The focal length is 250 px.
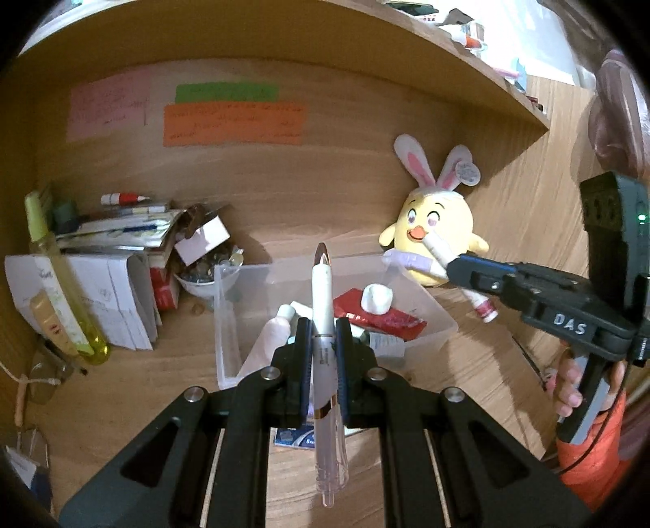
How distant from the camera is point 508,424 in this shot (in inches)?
8.07

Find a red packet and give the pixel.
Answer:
(378,320)

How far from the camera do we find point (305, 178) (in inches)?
15.21

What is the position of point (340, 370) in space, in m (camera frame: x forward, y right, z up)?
(0.085, 0.006, -0.039)

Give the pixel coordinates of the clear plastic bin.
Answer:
(437, 313)

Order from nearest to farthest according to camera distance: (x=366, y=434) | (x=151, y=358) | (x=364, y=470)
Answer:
(x=364, y=470) → (x=366, y=434) → (x=151, y=358)

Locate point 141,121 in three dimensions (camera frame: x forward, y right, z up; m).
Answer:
(0.234, -0.254, 0.196)

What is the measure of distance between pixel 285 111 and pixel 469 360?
45.4 centimetres

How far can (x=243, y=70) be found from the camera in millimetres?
256

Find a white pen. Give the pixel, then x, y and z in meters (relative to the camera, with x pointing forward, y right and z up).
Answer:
(323, 309), at (0.125, -0.001, -0.023)

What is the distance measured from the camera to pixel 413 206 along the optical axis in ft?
1.361

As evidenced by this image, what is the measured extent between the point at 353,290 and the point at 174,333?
0.856ft

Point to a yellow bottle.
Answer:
(61,280)

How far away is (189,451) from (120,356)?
0.294 metres

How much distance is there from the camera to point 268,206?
38.8 centimetres

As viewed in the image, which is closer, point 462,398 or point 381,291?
point 462,398

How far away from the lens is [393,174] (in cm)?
44.1

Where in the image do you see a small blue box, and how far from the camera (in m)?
[295,437], 0.194 m

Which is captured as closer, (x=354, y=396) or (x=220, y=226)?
(x=354, y=396)

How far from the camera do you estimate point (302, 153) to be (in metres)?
0.362

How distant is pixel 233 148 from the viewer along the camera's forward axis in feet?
1.040

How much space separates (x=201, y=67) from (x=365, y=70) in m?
0.236

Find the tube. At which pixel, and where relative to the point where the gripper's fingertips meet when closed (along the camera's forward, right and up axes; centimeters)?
(482,307), offset (2.4, 11.5, 0.3)
